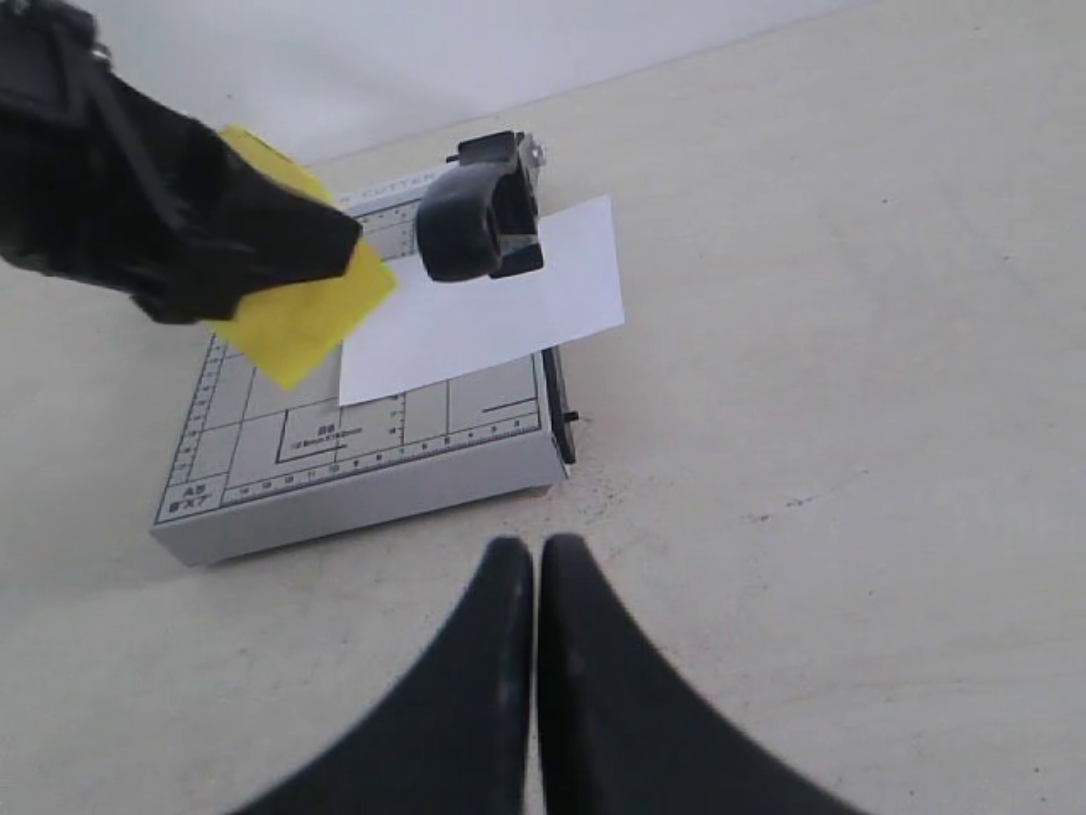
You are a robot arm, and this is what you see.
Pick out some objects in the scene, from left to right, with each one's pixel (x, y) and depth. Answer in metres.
- gray box: [258, 466]; 0.362 m
- white paper sheet: [426, 331]; 0.396 m

